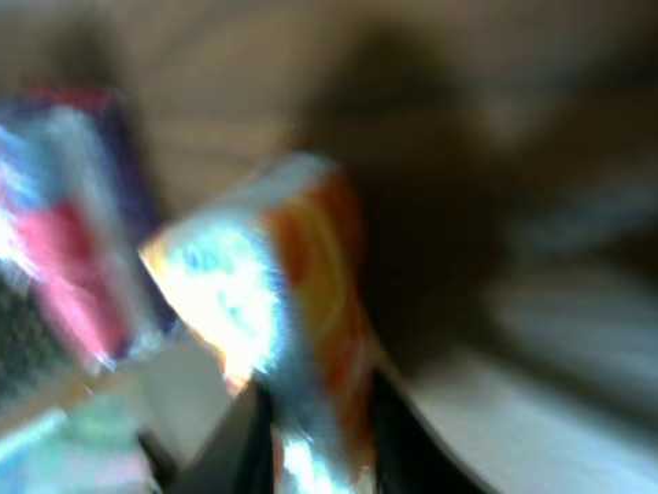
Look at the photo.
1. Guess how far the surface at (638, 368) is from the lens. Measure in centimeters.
The surface at (638, 368) sits about 7.0 centimeters away.
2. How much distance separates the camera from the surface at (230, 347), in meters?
Estimated at 0.087 meters.
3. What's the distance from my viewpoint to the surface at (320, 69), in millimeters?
Depth: 99 millimeters.
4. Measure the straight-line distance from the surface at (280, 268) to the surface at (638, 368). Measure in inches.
Straight line: 2.3 inches.
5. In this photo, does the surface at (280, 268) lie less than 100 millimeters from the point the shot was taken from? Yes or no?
Yes
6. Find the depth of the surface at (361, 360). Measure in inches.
Maybe 3.5 inches.
